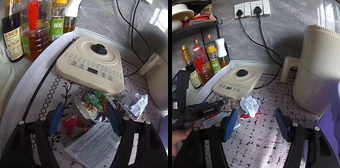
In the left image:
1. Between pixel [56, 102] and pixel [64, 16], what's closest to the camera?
pixel [56, 102]
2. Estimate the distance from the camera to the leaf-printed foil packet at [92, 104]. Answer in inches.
4.8 inches
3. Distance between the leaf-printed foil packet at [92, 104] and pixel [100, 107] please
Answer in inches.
0.6 inches
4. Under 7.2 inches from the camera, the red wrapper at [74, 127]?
yep
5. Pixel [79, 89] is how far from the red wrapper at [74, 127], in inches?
3.2 inches
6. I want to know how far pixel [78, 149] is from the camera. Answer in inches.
3.4 inches
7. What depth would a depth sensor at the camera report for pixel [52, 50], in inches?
7.3 inches
